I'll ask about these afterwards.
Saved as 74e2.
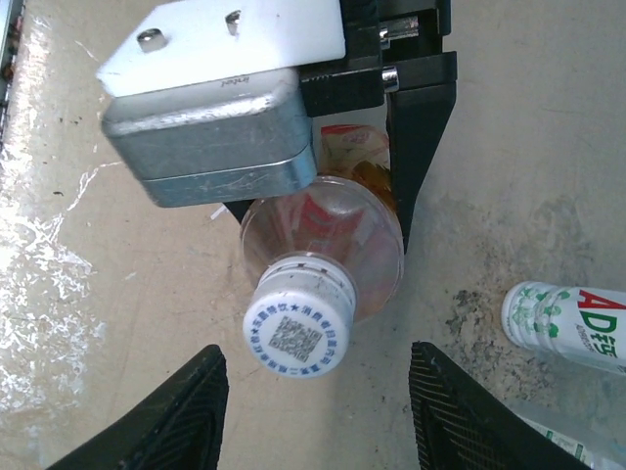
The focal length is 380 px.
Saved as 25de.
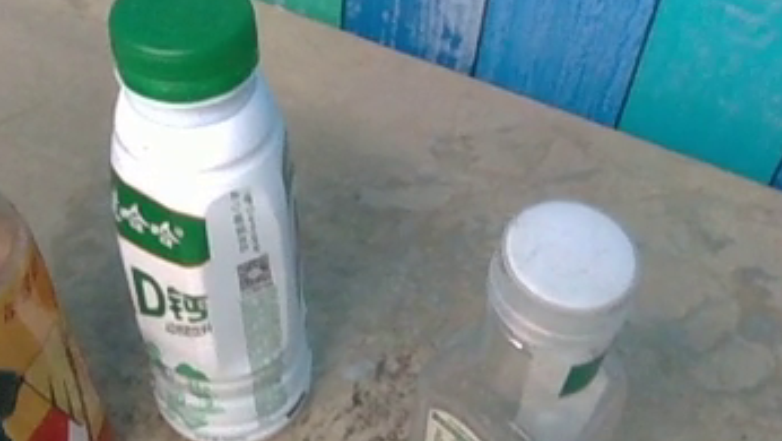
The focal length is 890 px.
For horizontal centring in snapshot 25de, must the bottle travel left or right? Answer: right
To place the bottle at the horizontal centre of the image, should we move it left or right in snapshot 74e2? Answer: left
